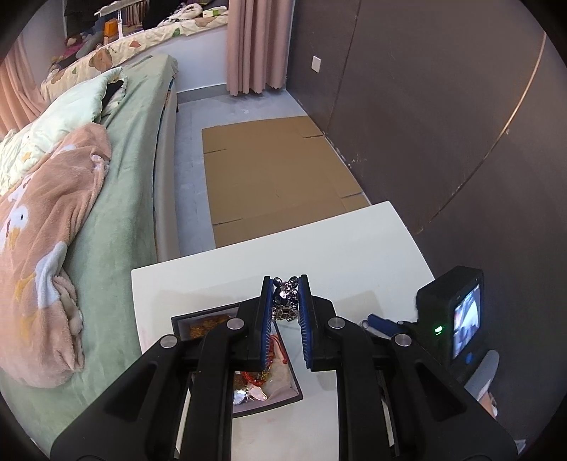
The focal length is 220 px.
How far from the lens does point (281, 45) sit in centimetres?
108.5

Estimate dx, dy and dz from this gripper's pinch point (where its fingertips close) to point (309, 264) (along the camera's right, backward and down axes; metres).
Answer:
(0.036, -0.167, 0.016)

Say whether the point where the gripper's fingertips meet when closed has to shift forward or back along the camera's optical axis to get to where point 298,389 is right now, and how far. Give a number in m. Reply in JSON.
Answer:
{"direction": "forward", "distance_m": 0.037}

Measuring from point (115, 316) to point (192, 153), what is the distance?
992 mm

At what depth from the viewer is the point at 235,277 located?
278 mm

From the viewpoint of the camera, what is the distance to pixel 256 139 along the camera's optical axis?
112.4 cm

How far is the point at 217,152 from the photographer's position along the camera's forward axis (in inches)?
41.28

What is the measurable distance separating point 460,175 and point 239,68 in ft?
4.529

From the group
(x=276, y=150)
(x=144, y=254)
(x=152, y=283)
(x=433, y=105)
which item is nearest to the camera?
(x=152, y=283)

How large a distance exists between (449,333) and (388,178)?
2.692 feet

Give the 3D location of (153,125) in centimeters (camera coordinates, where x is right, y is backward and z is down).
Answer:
(-42.5, -56.1, -33.2)

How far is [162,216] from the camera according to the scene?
1.726 feet

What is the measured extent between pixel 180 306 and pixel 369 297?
0.255 meters

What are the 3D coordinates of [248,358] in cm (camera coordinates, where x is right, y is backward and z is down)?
(-1.2, -6.4, 4.4)

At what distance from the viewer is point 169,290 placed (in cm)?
25.5

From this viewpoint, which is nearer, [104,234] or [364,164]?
[104,234]

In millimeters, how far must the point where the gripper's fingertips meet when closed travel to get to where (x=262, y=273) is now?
159

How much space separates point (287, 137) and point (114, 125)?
0.902 metres

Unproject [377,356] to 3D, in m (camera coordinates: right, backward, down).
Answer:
(0.034, -0.063, 0.046)

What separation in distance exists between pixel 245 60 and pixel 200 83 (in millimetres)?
401

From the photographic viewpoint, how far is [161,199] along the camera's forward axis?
55.5 cm

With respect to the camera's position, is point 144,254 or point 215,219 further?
point 215,219

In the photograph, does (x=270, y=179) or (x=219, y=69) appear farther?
(x=219, y=69)

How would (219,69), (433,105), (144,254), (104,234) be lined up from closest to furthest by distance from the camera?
(104,234)
(144,254)
(433,105)
(219,69)

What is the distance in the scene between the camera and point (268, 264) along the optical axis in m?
0.292

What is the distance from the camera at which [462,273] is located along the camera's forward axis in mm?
128

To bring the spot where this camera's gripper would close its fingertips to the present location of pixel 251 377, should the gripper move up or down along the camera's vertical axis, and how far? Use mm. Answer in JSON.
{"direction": "down", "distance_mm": 124}
